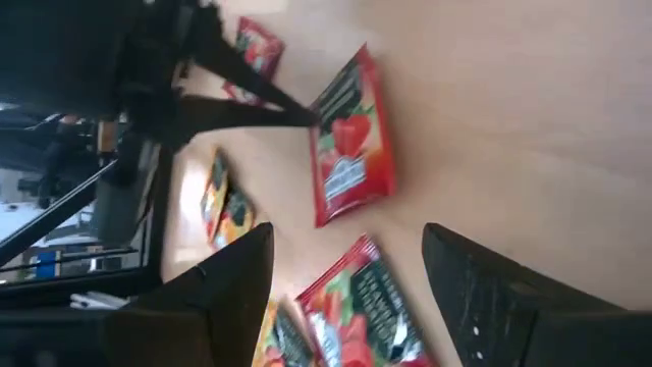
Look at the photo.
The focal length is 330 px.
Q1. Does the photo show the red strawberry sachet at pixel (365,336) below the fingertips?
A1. yes

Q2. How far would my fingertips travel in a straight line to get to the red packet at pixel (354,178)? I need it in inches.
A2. 2.2 inches

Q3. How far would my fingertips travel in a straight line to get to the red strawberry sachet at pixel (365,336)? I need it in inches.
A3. 2.9 inches

